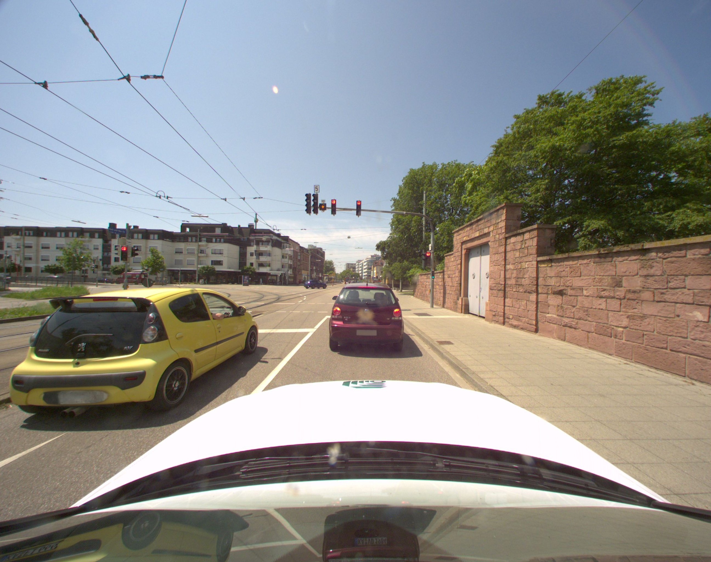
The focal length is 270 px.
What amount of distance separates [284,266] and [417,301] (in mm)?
63210

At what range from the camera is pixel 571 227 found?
1373cm

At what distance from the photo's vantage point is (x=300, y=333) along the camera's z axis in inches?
297

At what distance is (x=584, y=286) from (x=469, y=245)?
621cm

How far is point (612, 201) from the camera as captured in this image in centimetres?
1276

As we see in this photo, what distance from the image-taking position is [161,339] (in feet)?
9.97

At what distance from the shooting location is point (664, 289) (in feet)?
13.3

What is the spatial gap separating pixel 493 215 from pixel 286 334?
783 cm

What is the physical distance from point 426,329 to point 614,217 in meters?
11.3

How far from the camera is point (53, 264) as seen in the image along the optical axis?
62.2 m

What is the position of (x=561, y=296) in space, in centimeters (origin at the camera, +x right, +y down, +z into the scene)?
(465, 39, 615)

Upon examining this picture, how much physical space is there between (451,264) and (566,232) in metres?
6.15

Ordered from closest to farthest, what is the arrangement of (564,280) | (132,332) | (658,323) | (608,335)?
(132,332) → (658,323) → (608,335) → (564,280)

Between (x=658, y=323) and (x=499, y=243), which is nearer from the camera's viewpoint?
(x=658, y=323)

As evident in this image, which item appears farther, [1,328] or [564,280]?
[1,328]

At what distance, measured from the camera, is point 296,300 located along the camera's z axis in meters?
20.3

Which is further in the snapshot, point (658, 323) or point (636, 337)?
point (636, 337)

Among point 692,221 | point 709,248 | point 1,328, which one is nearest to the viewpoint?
point 709,248

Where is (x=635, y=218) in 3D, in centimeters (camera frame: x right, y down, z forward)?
(1151, -252, 1112)

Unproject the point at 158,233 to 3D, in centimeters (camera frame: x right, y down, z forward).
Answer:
(-4705, -1054, 6211)

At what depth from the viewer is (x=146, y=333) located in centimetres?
305

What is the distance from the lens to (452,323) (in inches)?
359

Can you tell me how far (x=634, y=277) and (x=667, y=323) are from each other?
0.87 meters
